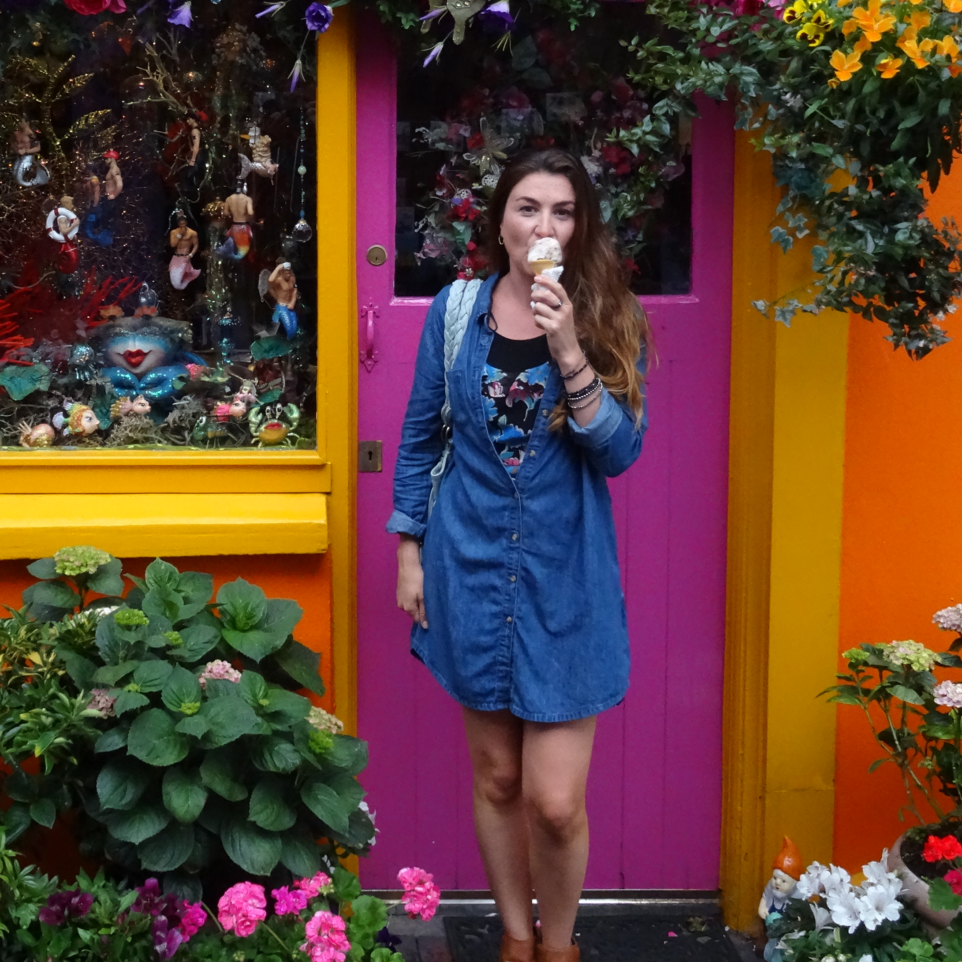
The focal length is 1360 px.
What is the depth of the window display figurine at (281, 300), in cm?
365.8
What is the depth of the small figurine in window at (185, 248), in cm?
366.6
